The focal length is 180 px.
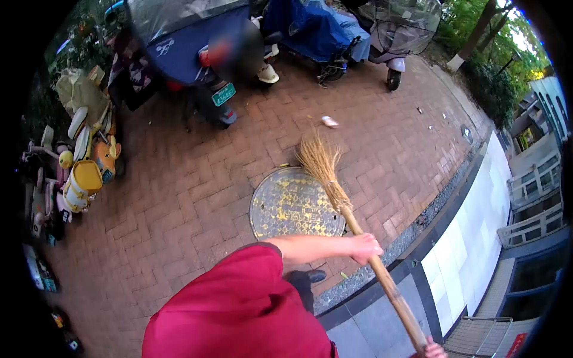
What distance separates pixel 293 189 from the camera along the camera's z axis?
53.28 inches

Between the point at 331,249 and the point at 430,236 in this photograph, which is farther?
the point at 430,236

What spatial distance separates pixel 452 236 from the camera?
1.343m

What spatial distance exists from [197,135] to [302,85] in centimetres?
117.6

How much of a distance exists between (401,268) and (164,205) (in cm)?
191.5

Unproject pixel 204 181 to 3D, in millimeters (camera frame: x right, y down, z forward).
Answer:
(-677, 22, 1258)

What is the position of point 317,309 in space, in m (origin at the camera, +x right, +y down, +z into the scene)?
(0.156, 0.936, 1.063)

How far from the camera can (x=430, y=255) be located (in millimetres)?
1207

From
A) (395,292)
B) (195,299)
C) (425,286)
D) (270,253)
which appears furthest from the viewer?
(425,286)

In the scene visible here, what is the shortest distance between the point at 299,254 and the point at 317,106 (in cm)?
155.4

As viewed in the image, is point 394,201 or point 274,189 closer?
point 274,189

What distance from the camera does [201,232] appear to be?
3.682 feet

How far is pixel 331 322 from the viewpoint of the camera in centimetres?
101.5

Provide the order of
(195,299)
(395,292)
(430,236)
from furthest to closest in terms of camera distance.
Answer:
1. (430,236)
2. (395,292)
3. (195,299)

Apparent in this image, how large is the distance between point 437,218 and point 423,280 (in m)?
0.682

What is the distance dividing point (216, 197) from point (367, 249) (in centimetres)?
109.4

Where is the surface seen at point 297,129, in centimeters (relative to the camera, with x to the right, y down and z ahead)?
(1.4, -42.0, 153.1)

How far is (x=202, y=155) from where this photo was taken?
51.71 inches

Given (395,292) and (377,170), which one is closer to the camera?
(395,292)

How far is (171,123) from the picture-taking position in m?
1.290

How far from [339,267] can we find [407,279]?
0.640m

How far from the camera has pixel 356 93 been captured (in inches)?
70.57

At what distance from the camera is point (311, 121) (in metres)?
1.559
